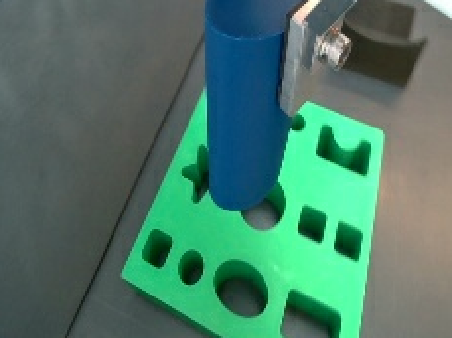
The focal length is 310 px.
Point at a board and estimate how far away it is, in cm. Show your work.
Location: (194, 222)
Edges: (145, 219), (370, 248)
Apparent size = √((370 − 145)² + (248 − 219)²) = 227 px
Real size ≈ 23.9 cm
Distance = focal length × real size / apparent size = 310 × 23.9 / 227 = 32.6 cm
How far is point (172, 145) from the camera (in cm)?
43.4
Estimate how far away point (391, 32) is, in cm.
51.4
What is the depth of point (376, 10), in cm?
51.5
